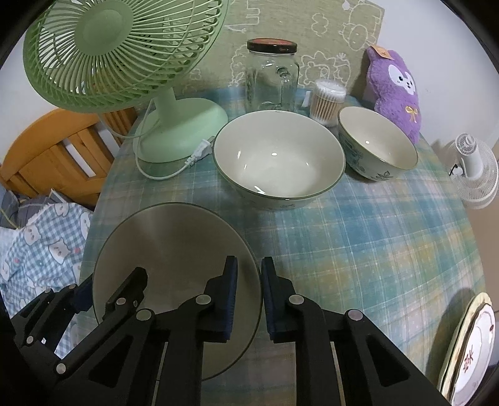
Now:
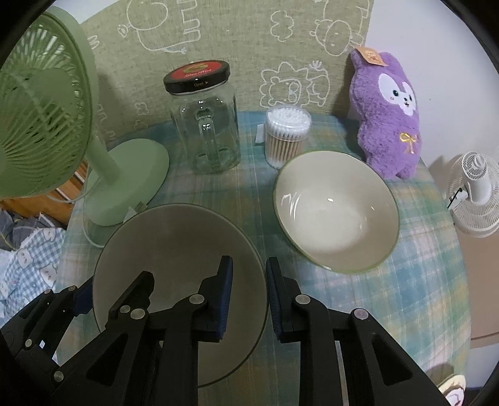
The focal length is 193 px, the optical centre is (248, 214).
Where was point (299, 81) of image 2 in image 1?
[328, 67]
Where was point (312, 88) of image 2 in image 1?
[337, 73]
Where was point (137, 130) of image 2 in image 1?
[185, 94]
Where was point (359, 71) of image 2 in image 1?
[373, 62]
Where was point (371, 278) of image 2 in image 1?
[403, 201]
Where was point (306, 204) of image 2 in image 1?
hidden
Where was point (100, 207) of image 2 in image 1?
[161, 144]
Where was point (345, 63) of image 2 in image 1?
[362, 57]
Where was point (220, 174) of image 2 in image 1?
hidden
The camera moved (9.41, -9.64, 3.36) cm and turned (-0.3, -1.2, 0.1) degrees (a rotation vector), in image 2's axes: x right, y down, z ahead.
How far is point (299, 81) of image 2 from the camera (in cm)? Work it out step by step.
Match in image 1: (328, 67)
Lens distortion: too large to triangulate
Depth by eye ≈ 26.2 cm
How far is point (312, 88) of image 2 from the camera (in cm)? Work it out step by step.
Match in image 1: (337, 73)
Lens distortion: too large to triangulate
Depth by eye ≈ 27.3 cm
